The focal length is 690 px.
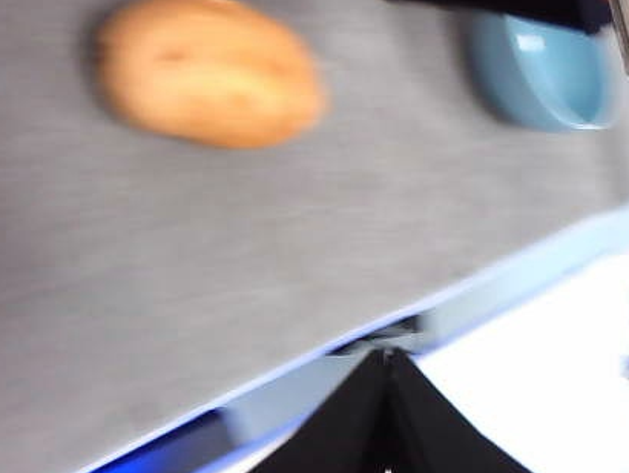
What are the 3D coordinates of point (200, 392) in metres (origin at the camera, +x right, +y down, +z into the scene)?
(-0.048, 0.067, 0.306)

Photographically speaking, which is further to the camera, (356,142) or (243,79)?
(356,142)

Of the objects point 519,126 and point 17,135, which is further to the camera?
point 519,126

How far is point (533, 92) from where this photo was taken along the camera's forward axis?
1.429 feet

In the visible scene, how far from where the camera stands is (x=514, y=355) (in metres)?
0.444

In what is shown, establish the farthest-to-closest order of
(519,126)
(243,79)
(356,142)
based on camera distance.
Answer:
1. (519,126)
2. (356,142)
3. (243,79)

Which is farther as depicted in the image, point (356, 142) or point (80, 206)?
point (356, 142)

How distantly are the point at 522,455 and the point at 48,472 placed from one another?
0.280 m

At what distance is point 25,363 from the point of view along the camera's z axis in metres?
0.267

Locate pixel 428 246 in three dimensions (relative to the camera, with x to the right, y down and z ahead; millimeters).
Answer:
(69, 6, 417)

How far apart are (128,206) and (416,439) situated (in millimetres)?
235

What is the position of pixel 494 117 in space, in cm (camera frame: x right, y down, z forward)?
(13.0, -8.6, 49.4)

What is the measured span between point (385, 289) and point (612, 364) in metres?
0.233

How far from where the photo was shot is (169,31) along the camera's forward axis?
0.937 ft

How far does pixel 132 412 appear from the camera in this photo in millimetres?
286

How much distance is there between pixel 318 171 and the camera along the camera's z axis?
1.233ft

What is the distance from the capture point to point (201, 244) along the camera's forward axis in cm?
32.2

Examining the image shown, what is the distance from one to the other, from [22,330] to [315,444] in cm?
20.4

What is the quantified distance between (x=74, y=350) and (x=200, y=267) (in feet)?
0.213

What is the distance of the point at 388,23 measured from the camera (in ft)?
1.441

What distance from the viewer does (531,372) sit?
450 mm

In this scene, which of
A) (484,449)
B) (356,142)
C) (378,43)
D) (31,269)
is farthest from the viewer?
(378,43)

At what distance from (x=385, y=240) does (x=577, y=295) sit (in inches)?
7.79
